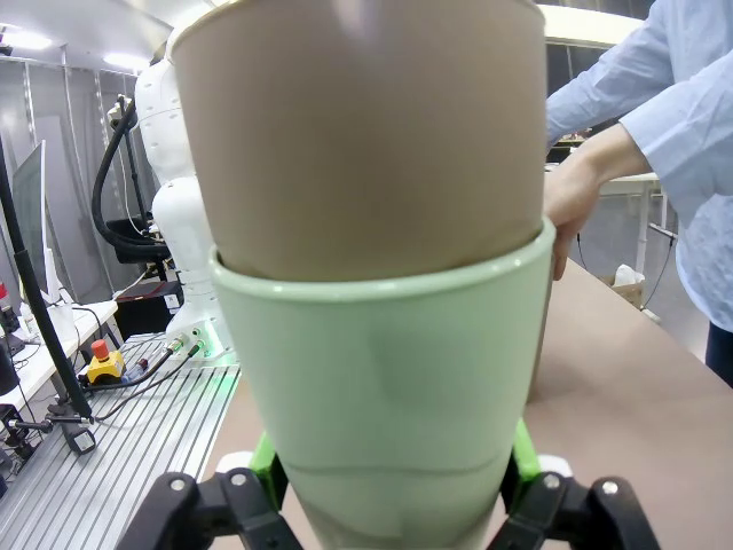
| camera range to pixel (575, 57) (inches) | 217.1 |
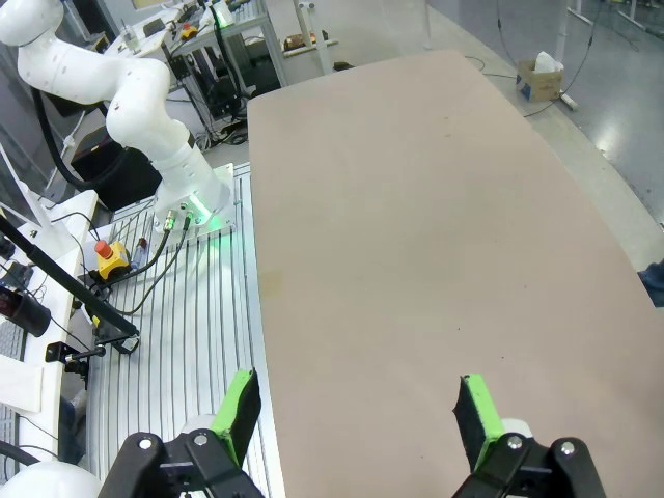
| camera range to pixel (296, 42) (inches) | 117.1 |
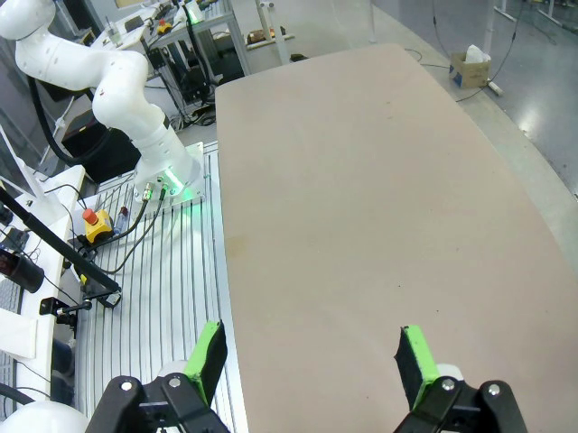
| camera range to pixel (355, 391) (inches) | 16.3 |
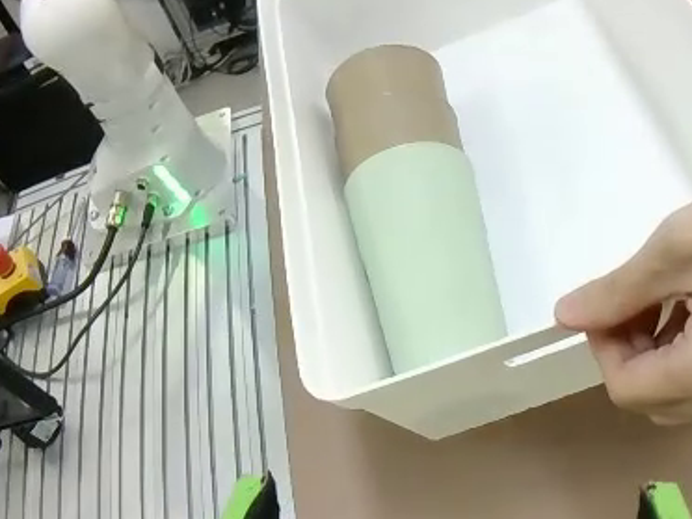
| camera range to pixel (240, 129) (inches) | 39.4 |
